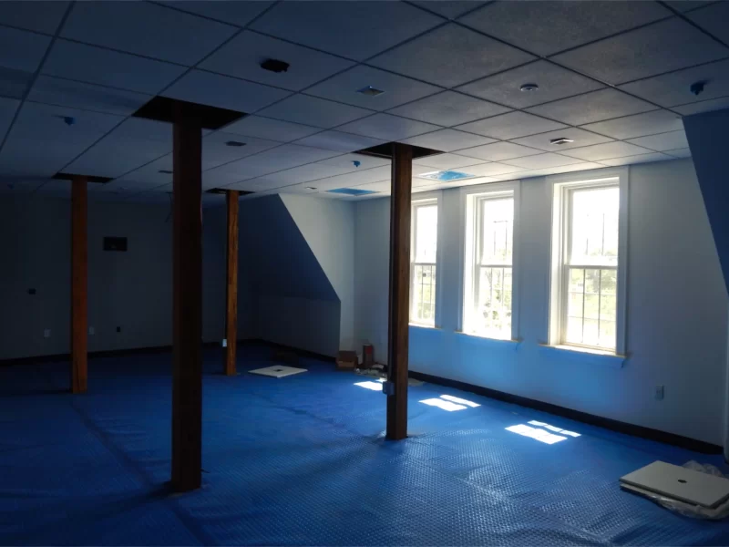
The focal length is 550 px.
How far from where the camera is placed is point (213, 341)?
1131 centimetres

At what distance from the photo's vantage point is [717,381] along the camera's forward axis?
16.9ft

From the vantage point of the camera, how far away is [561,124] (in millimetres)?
4116

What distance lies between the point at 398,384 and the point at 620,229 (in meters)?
2.86

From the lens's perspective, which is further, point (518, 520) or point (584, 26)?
point (518, 520)

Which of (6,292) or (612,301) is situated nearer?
(612,301)

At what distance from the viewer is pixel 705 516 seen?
12.5 feet

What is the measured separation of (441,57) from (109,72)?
188 cm

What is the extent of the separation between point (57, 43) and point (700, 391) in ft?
19.1

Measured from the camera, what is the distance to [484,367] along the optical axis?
23.9ft

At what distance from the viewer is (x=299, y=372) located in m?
8.65

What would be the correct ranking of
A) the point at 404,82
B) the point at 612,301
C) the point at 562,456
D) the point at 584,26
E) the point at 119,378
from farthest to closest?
the point at 119,378 > the point at 612,301 > the point at 562,456 > the point at 404,82 > the point at 584,26

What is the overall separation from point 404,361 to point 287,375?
348cm

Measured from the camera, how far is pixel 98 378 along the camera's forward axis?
26.5ft

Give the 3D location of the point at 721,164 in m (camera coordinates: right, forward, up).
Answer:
(2.46, 3.81, 0.75)

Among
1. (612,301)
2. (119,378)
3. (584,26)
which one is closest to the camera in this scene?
(584,26)

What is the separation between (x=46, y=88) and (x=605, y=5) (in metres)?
3.22

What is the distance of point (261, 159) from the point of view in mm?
5695

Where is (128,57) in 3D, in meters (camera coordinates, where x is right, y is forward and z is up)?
(-1.25, 2.95, 1.15)

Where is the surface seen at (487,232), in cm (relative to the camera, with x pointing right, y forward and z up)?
(167, 752, 56)

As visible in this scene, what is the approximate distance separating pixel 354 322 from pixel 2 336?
18.7 feet

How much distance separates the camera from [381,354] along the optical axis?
9.03 metres

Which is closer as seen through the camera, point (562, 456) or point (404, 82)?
point (404, 82)
